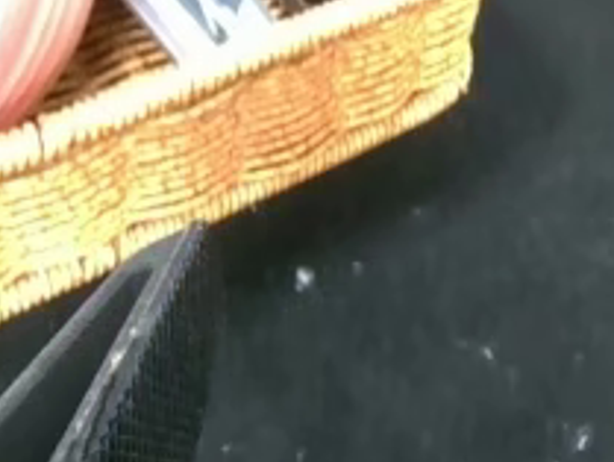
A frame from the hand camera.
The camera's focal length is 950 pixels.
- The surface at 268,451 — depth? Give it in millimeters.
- 249 mm
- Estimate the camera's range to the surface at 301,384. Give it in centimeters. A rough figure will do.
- 26 cm
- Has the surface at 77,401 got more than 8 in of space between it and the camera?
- no
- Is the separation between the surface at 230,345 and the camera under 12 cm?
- no
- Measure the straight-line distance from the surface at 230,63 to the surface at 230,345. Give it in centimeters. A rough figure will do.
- 8 cm
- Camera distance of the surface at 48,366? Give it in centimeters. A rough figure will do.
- 10 cm
